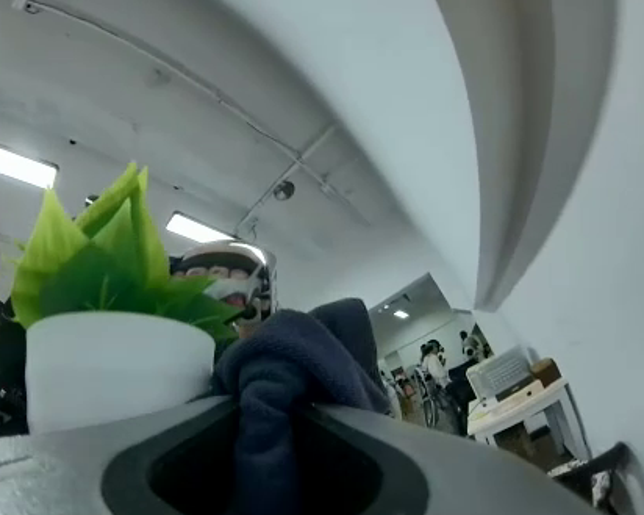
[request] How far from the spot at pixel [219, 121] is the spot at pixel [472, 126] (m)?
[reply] 2.12
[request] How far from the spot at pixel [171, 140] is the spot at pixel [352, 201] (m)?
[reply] 2.04
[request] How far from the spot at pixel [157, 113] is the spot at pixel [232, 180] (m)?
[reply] 0.96
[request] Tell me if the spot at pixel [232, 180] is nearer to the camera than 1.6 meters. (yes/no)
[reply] No.
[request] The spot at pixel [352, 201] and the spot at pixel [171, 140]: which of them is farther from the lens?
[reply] spot at pixel [352, 201]
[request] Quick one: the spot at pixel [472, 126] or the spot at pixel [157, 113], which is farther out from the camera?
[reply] spot at pixel [157, 113]
